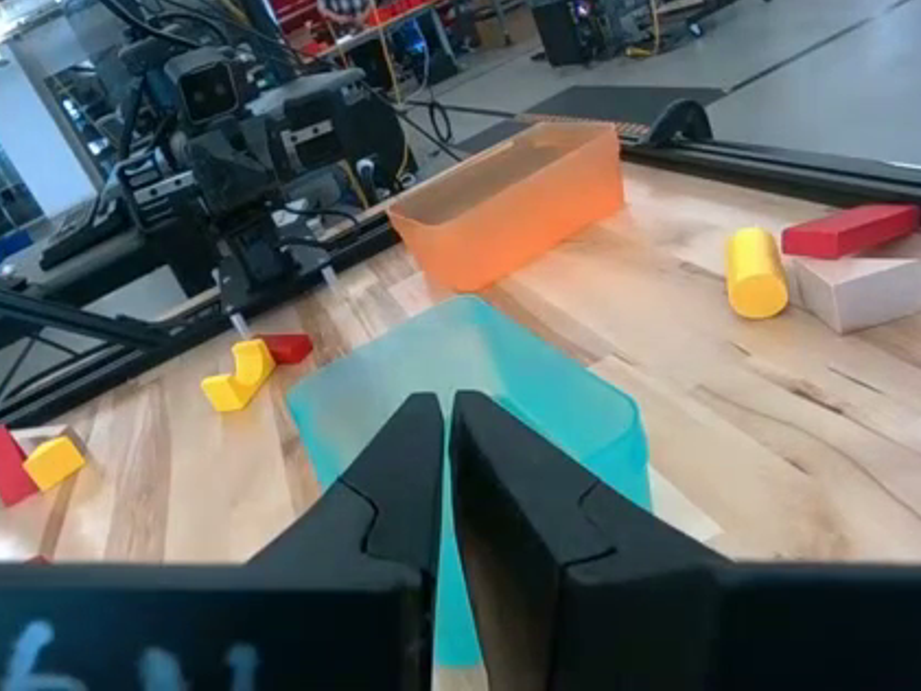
How far away along the pointing direction is the pale wooden block at (x=858, y=289) from the gripper fingertips? Reply in plain English. -> Projected onto the approach axis, the distance from the fingertips to the pale wooden block at (x=858, y=289) comes to 234 millimetres.
With respect to the gripper, is the pale wooden block at (x=858, y=289) located on the left or on the right? Reply in plain English. -> In the photo, the pale wooden block at (x=858, y=289) is found to the right of the gripper.
